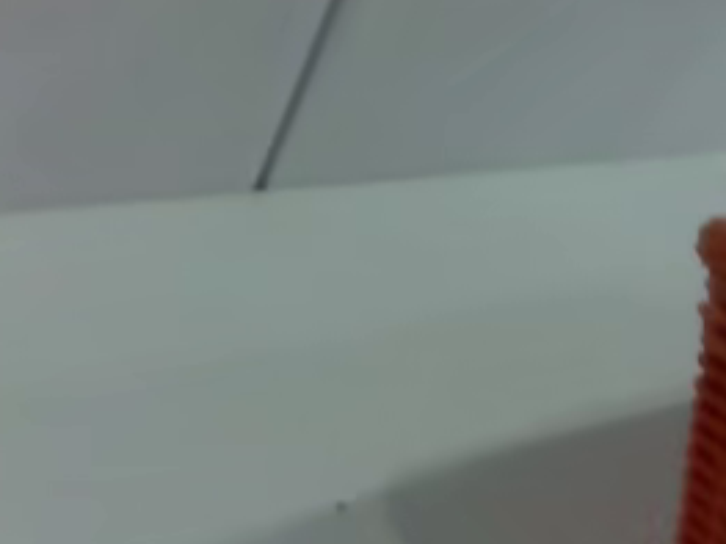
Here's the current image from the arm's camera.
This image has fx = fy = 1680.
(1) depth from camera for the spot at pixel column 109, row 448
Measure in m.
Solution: Around 0.375m.
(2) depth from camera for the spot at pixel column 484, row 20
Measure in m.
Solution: Around 0.541m.
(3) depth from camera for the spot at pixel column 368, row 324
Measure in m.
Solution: Around 0.475m.
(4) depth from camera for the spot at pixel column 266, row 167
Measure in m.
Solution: Around 0.515m.
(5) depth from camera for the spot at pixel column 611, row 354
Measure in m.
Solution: Around 0.517m.
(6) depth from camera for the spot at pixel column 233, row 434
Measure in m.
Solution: Around 0.401m.
